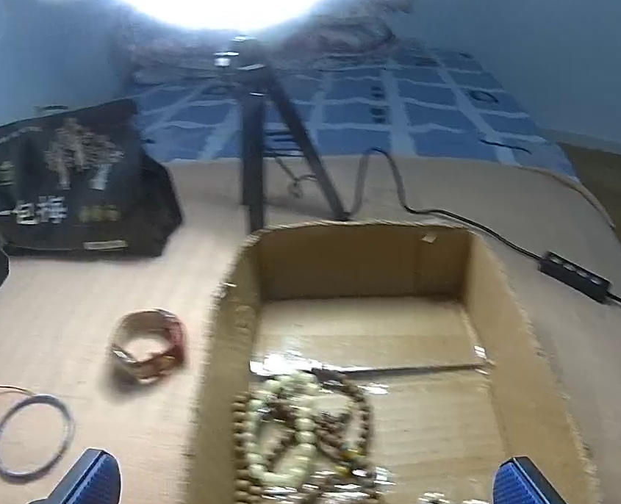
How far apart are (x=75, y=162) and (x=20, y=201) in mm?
95

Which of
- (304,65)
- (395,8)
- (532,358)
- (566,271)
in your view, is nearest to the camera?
(532,358)

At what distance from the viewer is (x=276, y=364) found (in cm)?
29.1

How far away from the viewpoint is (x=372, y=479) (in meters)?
0.21

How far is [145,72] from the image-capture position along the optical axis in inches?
43.54

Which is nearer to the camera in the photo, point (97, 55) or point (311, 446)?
point (311, 446)

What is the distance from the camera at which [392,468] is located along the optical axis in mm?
227

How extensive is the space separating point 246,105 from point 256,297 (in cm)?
16.2

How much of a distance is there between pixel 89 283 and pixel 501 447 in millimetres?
372

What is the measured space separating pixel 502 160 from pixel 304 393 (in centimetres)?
49.0

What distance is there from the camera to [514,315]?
0.820ft

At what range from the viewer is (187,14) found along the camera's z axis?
32.4cm

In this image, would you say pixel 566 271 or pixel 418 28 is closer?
pixel 566 271

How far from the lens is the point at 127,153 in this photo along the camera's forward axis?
1.252ft

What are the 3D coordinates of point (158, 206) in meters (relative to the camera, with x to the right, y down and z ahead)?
(-0.144, -0.046, 0.415)

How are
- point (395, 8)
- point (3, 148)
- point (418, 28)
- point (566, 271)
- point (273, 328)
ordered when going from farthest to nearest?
point (418, 28) → point (395, 8) → point (3, 148) → point (566, 271) → point (273, 328)

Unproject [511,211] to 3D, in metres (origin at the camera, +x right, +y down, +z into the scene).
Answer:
(0.219, -0.050, 0.461)

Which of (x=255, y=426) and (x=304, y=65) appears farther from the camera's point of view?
(x=304, y=65)

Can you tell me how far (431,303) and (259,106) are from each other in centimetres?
21.0

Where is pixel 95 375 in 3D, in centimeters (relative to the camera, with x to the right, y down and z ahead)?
(-16.1, 8.7, 30.0)

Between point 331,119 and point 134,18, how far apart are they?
672 mm

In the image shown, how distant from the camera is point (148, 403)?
0.28 m

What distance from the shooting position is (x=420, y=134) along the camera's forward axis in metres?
0.69
